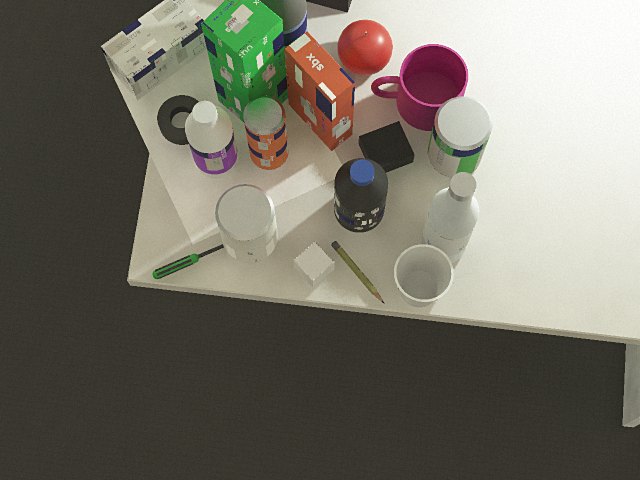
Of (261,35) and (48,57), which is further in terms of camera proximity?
(48,57)

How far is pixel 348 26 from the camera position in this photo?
1545mm

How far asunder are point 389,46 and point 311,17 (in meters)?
0.139

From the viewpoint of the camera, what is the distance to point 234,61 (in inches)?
54.23

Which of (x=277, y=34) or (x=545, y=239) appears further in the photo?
(x=545, y=239)

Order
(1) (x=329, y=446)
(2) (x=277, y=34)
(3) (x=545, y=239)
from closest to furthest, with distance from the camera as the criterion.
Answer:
(2) (x=277, y=34) → (3) (x=545, y=239) → (1) (x=329, y=446)

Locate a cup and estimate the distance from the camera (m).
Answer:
(423, 274), 1.498 m

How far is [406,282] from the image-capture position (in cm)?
149.5

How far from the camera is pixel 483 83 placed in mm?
1582

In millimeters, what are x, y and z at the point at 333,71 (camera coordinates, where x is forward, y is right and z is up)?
(1400, 17, 207)

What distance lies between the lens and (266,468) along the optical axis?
81.00 inches

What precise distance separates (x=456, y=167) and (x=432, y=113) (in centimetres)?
7.8

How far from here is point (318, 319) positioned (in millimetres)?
2137

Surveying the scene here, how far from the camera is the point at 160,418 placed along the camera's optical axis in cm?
208.5

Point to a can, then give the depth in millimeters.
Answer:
(266, 132), 1420 millimeters

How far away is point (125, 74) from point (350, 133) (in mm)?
311

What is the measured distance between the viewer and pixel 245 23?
53.42 inches

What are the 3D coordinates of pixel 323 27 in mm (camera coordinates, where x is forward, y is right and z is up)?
(1608, 5, 300)

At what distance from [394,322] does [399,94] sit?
27.62 inches
